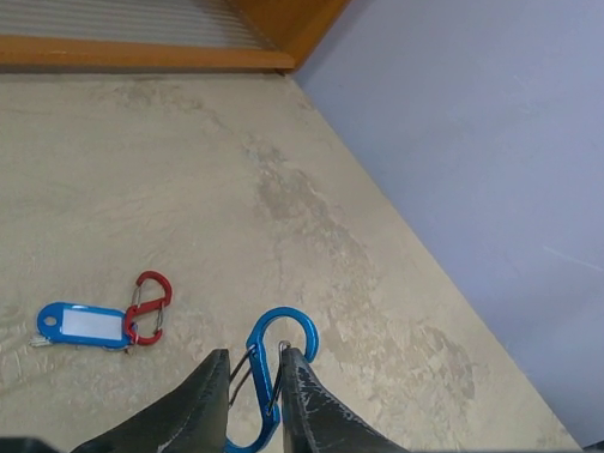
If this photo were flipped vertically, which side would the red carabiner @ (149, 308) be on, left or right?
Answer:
left
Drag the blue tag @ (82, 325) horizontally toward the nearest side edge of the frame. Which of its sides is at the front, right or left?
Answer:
left
